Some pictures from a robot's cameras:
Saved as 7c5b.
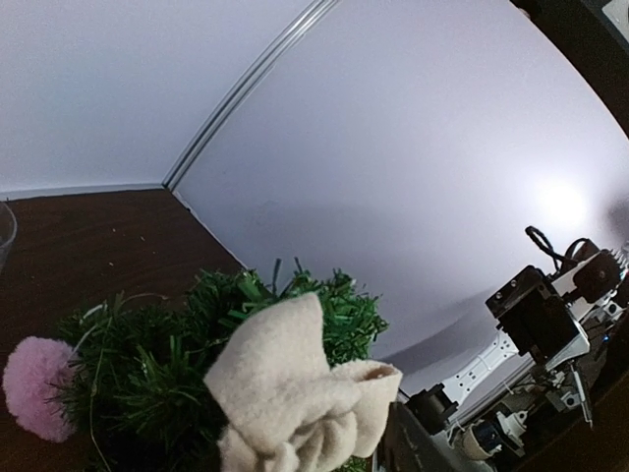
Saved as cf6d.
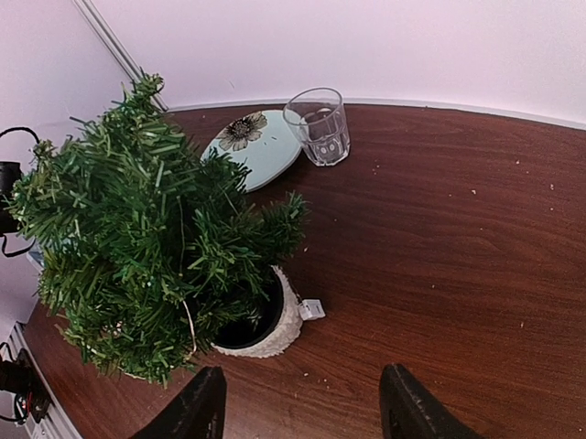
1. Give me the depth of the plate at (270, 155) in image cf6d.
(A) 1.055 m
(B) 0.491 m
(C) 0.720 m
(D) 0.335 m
B
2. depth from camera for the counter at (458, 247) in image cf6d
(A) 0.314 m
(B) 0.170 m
A
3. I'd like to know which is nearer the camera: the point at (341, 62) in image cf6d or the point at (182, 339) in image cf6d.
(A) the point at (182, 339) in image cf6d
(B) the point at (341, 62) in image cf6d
A
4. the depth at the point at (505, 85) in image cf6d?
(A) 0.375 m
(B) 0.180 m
A
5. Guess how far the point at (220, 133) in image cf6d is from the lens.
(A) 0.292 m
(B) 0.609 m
B
